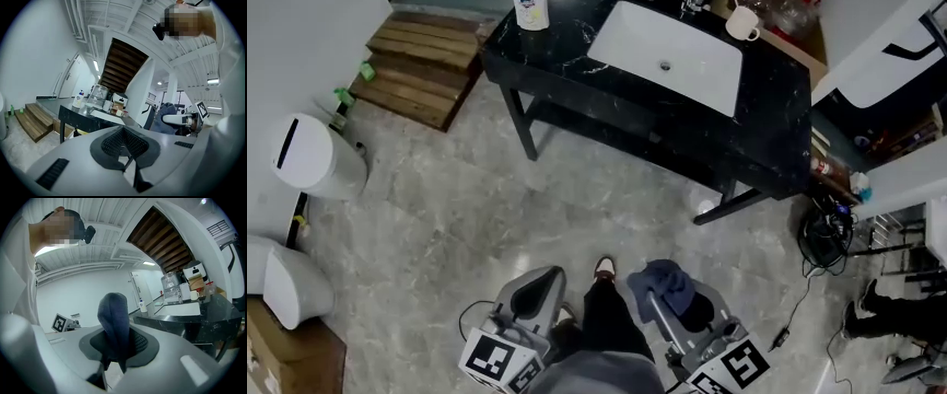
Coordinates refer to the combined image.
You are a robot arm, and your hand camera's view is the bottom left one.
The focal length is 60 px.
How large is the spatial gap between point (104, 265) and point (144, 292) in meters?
2.42

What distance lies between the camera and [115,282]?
2.46 metres

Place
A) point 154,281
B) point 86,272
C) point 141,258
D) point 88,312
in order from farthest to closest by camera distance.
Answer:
point 154,281 > point 141,258 > point 86,272 > point 88,312

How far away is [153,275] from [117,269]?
2764mm

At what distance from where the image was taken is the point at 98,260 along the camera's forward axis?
2.08 m

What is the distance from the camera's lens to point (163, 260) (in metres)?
1.69

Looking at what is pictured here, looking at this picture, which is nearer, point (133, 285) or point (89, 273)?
point (89, 273)

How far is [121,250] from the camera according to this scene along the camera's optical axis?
1938mm

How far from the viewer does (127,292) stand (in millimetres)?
2592

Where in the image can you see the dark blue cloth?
(113,320)

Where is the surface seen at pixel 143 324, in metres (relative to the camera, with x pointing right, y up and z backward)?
(0.247, -0.348, -0.563)

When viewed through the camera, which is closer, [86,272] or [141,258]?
[86,272]

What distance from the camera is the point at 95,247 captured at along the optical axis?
1.44 m

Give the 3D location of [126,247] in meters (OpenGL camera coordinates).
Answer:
(0.173, 1.516, -1.622)

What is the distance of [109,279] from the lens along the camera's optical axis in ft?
7.76

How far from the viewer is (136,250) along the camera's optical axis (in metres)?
1.88

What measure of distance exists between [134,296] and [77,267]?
102.82 inches

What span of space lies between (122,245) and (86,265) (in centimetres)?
132.4
